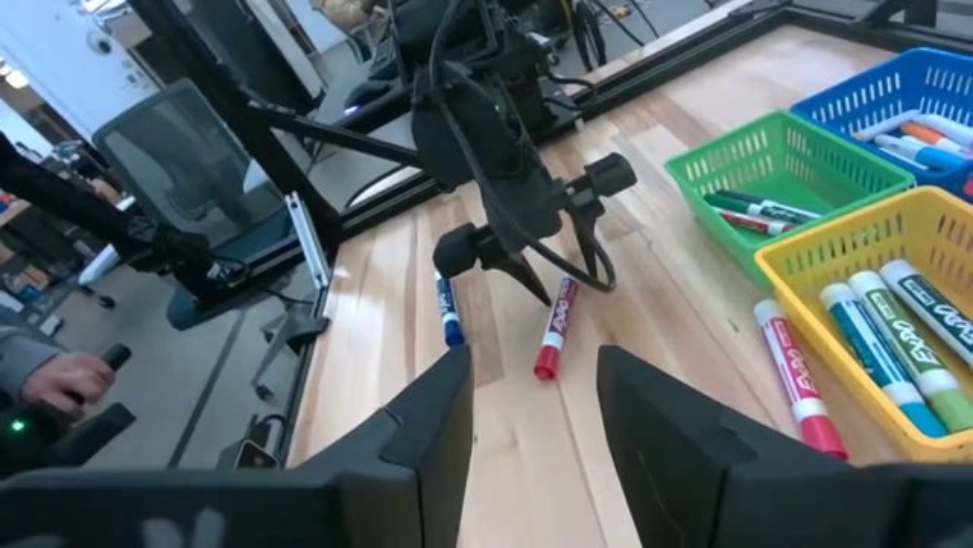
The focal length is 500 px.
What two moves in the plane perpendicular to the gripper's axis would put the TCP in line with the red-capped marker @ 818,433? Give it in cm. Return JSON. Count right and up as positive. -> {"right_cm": 17.2, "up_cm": -12.0}
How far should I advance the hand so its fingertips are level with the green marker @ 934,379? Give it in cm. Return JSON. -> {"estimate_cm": 12.7}
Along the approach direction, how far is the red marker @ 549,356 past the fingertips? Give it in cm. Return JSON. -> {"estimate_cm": 25.4}
